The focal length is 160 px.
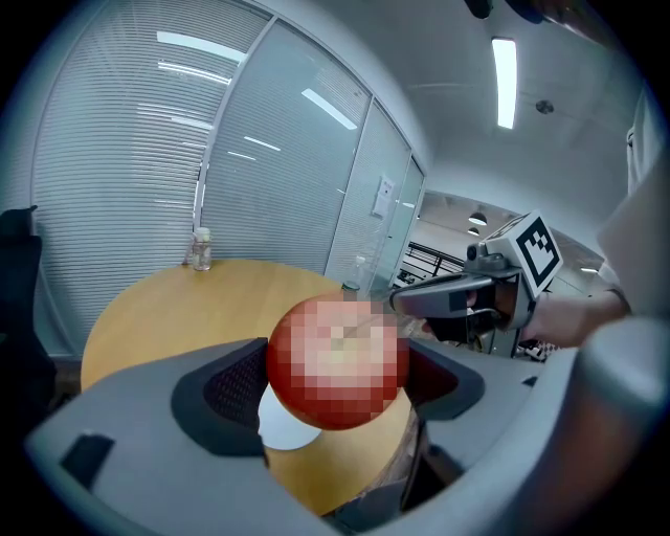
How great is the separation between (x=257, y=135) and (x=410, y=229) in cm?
295.7

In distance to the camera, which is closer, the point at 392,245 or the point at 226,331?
the point at 226,331

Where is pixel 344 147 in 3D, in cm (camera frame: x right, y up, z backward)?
(7.5, 100.5, -113.3)

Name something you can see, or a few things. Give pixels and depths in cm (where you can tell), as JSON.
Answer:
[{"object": "apple", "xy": [338, 360], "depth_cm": 5.8}, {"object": "small white plate", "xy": [288, 430]}]

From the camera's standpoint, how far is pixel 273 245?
104.1 centimetres

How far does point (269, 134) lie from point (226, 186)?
398 mm

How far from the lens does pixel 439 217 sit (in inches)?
158.93

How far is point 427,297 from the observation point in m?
0.144

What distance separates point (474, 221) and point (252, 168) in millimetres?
5093

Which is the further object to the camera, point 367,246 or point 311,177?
point 367,246

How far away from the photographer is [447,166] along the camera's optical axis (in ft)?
8.213

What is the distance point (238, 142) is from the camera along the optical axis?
631 millimetres

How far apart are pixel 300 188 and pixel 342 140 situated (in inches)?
22.80

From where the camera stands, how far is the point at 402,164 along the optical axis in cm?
189.4

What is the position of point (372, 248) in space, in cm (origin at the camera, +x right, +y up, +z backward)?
(48.6, 25.0, -208.2)

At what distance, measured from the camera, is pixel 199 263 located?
0.545m

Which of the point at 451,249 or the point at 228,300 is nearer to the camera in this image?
the point at 228,300

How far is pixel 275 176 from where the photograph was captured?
86.6cm
